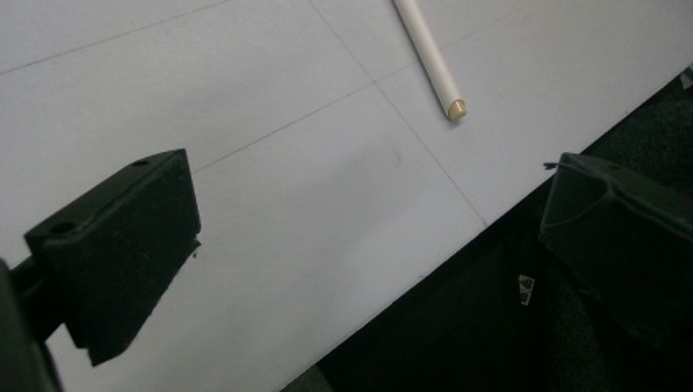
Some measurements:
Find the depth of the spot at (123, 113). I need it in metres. 0.177 m
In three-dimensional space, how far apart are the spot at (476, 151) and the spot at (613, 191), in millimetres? 147 mm
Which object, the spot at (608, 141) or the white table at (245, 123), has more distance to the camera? the spot at (608, 141)
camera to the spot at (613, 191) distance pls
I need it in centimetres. 7.0 cm
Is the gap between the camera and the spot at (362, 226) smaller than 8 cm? no
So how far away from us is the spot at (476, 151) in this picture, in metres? 0.212 m
